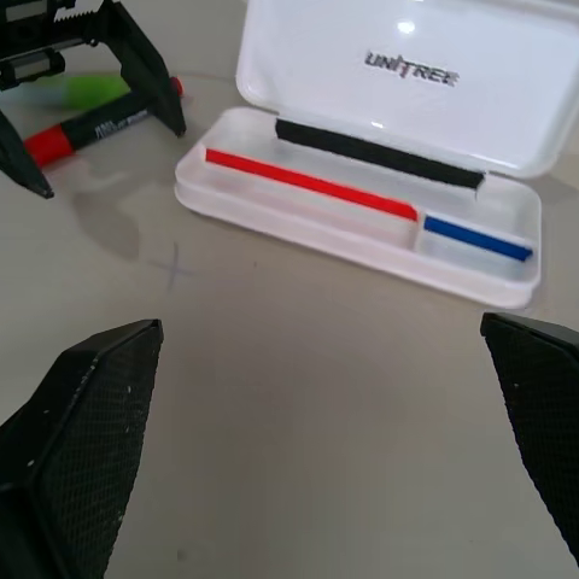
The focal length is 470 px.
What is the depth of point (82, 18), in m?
0.245
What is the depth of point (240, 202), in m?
0.250
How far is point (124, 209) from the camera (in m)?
0.259
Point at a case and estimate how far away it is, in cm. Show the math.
Location: (474, 85)
Edges: (238, 69), (554, 162)
Span in pixels = √((554 - 238)² + (162 - 69)²) = 329 px
Actual span ≈ 18.9 cm
Depth = focal length × actual span / span in pixels = 470 × 18.9 / 329 = 27.0 cm
